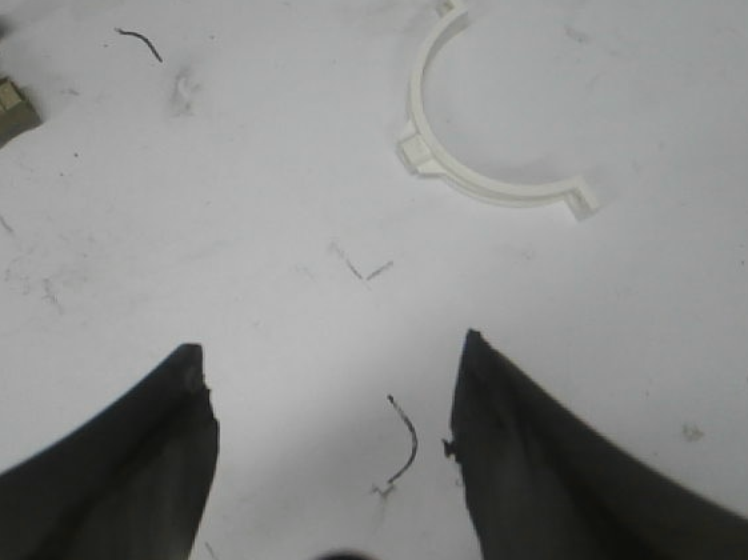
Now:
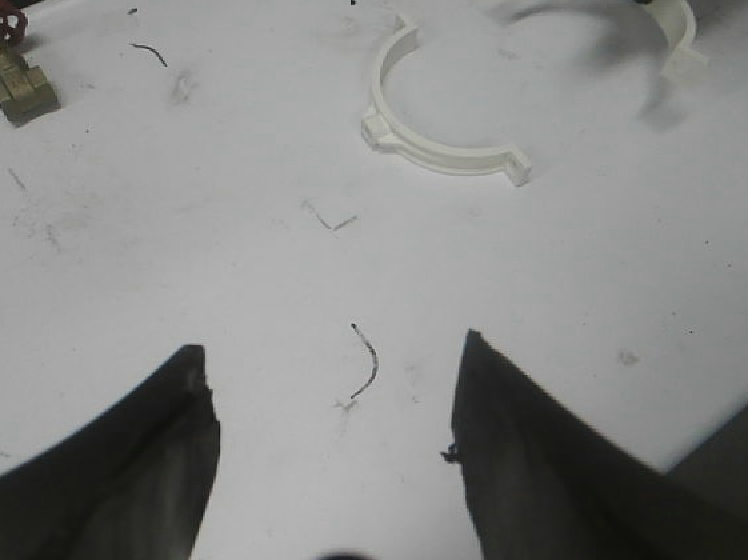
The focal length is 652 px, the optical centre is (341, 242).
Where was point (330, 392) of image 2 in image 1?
[366, 481]
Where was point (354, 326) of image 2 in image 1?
[390, 398]
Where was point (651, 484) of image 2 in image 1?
on the gripper
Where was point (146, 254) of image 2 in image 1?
[156, 314]
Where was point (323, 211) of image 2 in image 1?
[354, 257]
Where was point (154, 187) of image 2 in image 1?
[159, 228]
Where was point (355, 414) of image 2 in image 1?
[393, 500]
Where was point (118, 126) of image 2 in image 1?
[110, 146]
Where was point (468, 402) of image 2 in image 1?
on the gripper
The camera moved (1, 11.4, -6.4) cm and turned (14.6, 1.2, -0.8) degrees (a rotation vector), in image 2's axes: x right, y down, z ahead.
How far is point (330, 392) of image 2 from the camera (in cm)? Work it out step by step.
In image 1: (366, 481)
Lens distortion: small
Corrected for the turn = (366, 481) rotated by (-14.6, -1.2, 0.8) degrees = (350, 694)
Disparity in y = 694 - 392 = 302 px
Pixels from centre = 694 - 242 = 452 px
Depth = (focal length * move down - pixels from centre * move ahead) / disparity = (652 * 11.4 - 452 * (-6.4)) / 302 = (7432.8 - (-2892.8)) / 302 = 10325.6 / 302 = 34.2 cm
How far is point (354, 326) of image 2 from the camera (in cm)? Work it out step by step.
In image 1: (390, 398)
Lens distortion: small
Corrected for the turn = (390, 398) rotated by (-14.6, -1.2, 0.8) degrees = (377, 590)
Disparity in y = 590 - 326 = 264 px
Pixels from centre = 590 - 242 = 348 px
Depth = (focal length * move down - pixels from centre * move ahead) / disparity = (652 * 11.4 - 348 * (-6.4)) / 264 = (7432.8 - (-2227.2)) / 264 = 9660 / 264 = 36.6 cm
